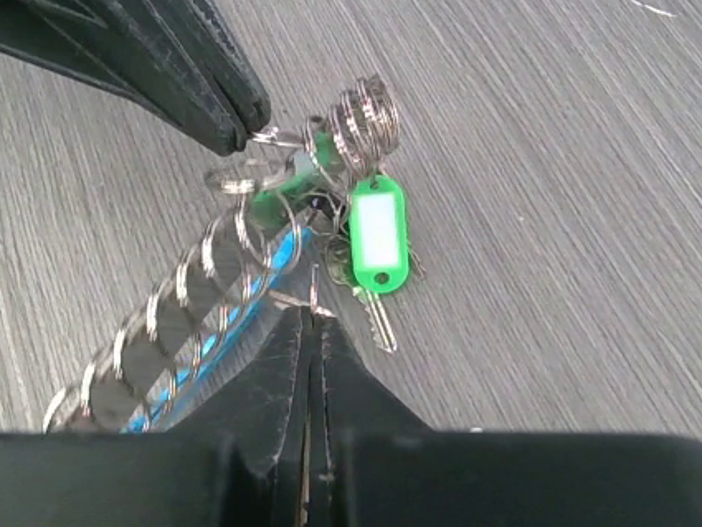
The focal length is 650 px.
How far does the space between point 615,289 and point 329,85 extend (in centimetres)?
15.8

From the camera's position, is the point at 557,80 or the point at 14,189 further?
the point at 557,80

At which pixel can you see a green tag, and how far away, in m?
(377, 232), 0.242 m

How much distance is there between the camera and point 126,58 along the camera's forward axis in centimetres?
14.4

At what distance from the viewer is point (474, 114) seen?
0.307 metres

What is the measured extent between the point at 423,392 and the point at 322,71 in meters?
0.159

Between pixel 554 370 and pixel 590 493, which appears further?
pixel 554 370

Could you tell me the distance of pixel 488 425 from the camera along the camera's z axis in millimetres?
255

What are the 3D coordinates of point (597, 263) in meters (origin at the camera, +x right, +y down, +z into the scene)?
(0.105, 0.000, 0.282)

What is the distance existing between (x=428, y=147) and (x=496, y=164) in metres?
0.032

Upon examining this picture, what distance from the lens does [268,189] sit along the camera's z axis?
0.153 metres

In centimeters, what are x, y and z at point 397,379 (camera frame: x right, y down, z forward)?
(1.8, 4.6, 25.9)

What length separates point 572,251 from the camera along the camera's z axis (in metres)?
0.283

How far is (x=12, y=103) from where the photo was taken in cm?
29.7

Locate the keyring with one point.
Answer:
[203, 296]

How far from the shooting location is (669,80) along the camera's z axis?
0.320 m

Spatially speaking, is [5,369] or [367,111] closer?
[367,111]

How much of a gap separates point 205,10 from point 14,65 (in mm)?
219

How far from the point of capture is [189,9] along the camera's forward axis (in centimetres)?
13.4
